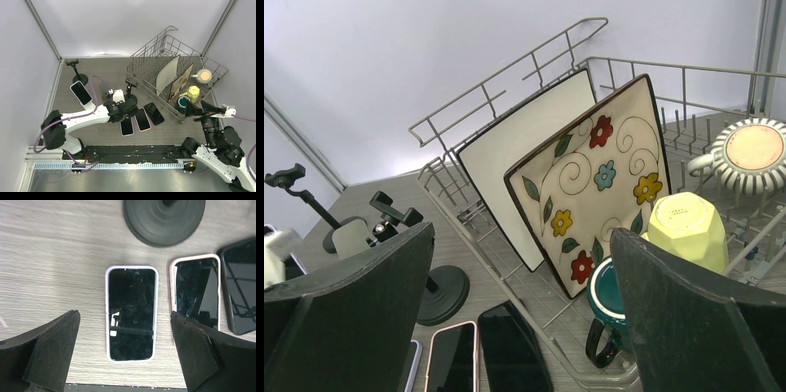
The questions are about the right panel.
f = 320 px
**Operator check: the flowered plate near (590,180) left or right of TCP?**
Right, I think.

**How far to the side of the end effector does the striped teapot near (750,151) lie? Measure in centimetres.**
Estimate: 28.3 centimetres to the right.

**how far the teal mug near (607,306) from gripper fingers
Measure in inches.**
Distance is 7.8 inches.

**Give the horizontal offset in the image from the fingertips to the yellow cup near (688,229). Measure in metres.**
Roughly 0.160 metres to the right for the yellow cup near (688,229).

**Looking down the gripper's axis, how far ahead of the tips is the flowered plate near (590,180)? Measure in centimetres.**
Around 17.3 centimetres forward.

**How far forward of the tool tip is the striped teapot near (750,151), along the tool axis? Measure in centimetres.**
Looks like 21.7 centimetres.

